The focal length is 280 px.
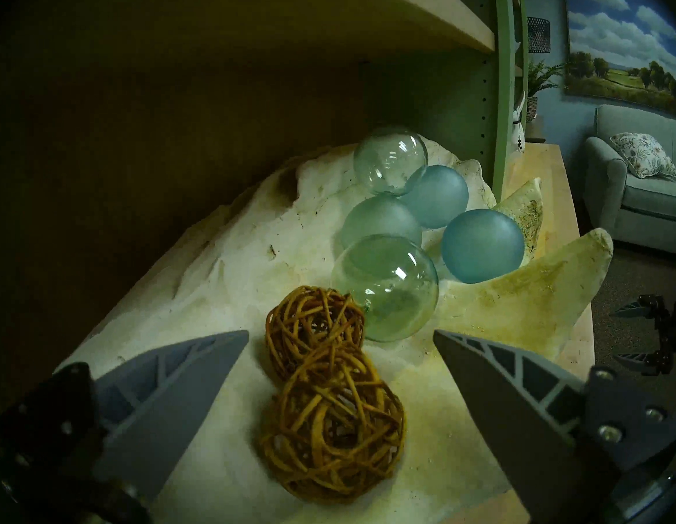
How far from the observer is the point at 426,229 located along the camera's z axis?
1.280 feet

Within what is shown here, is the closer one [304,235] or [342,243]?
[304,235]

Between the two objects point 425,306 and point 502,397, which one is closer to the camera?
point 502,397

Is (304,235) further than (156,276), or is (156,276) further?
(304,235)

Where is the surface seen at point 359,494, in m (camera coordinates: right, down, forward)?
(0.010, 0.115, 0.125)

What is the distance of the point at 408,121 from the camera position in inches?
21.06

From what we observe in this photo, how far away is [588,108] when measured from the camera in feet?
6.24

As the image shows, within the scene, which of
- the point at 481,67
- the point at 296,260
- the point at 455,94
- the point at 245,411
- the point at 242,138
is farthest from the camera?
the point at 455,94

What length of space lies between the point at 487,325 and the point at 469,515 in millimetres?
160

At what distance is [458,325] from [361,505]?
186mm

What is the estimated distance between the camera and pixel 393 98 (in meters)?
0.53

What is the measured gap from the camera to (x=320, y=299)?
8.04 inches

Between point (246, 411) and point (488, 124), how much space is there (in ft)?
1.83

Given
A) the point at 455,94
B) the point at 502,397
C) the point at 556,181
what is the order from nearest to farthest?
the point at 502,397 < the point at 455,94 < the point at 556,181

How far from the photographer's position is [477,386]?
8.3cm

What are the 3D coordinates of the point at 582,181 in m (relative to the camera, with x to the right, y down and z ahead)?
(2.225, -0.725, 2.223)

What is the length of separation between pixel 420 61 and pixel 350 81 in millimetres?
134

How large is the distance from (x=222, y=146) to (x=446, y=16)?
278mm

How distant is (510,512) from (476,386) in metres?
0.21

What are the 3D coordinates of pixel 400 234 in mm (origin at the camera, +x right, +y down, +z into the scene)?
(75, -32, 330)

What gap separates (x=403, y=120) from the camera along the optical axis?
538 millimetres

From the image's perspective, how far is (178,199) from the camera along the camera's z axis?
0.31 metres

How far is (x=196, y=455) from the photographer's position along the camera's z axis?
0.13 meters
